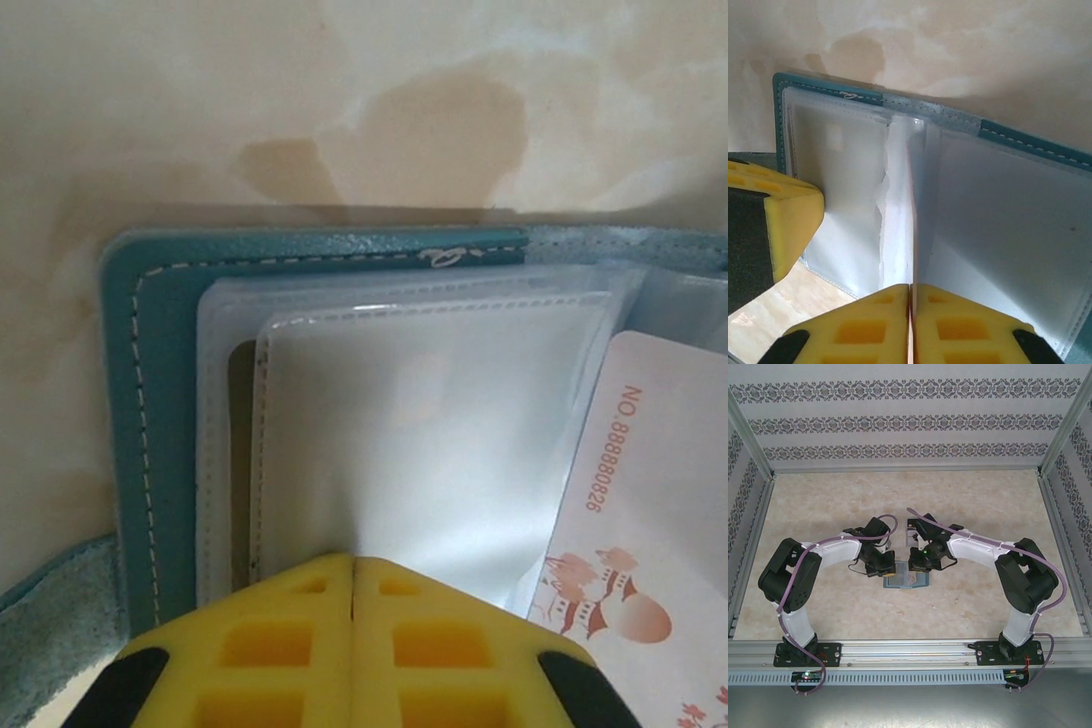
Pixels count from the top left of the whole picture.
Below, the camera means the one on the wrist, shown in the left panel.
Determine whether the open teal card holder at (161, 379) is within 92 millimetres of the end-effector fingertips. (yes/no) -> yes
